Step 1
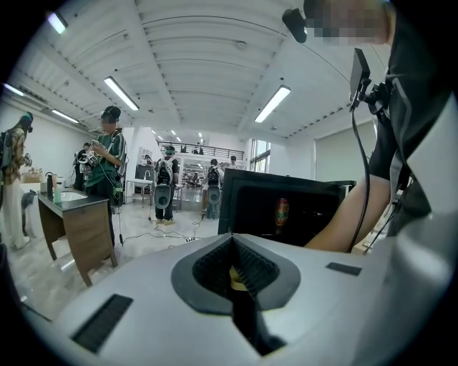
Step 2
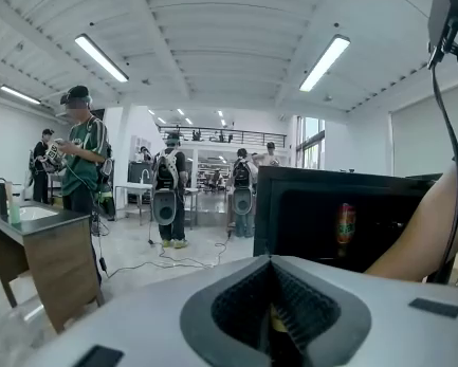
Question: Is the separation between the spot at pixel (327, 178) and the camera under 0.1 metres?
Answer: No

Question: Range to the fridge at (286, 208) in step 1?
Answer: 0.39 metres

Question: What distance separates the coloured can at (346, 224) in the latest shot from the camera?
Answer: 0.33 metres

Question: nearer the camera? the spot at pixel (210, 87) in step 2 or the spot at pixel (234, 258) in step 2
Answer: The spot at pixel (234, 258) in step 2

